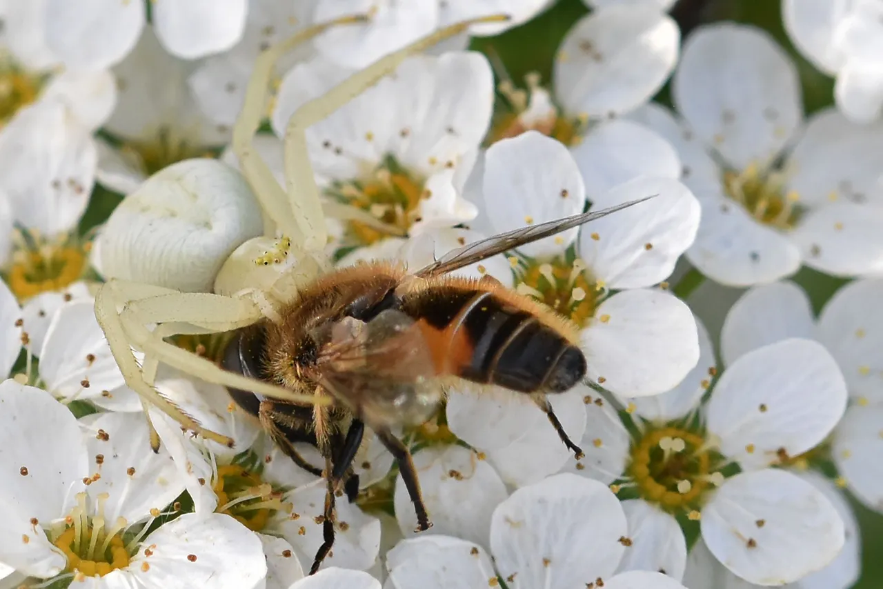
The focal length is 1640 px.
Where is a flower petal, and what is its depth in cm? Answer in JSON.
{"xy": [737, 92], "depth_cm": 5.7}
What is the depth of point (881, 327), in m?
0.053
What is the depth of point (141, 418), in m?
0.048
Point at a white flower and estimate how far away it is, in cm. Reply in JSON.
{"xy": [397, 141], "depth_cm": 5.4}
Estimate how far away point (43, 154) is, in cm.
5.4
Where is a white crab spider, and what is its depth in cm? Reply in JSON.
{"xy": [254, 256], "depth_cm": 5.0}
